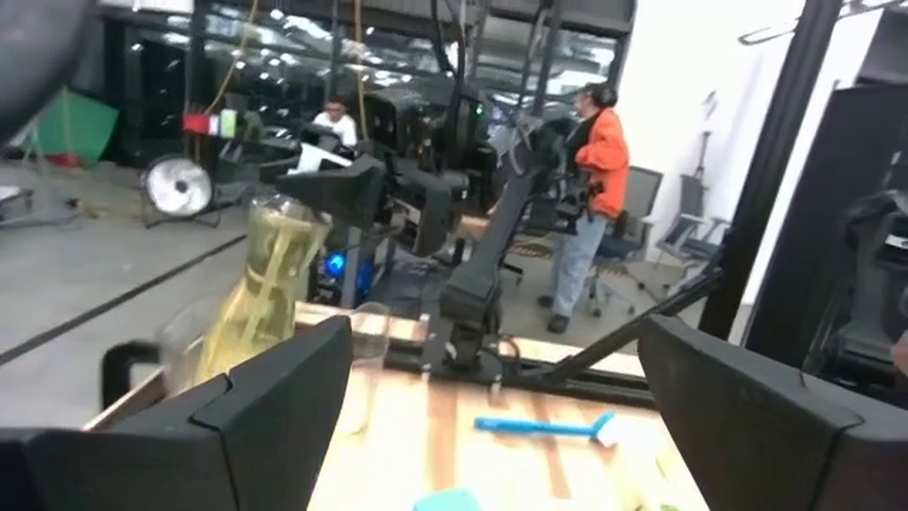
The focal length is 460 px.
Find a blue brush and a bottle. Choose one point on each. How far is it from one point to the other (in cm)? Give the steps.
Blue brush: pixel (515, 426), depth ≈ 59.3 cm
Bottle: pixel (288, 232), depth ≈ 36.2 cm
Difference across the image ≈ 31.6 cm
Depth difference = 59.3 - 36.2 = 23.1 cm
Total distance = sqrt(difference across the image^2 + depth difference^2) = sqrt(31.6^2 + 23.1^2) = 39.1 cm
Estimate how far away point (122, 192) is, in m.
4.10
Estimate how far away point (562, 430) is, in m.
0.60
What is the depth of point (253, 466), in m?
0.07
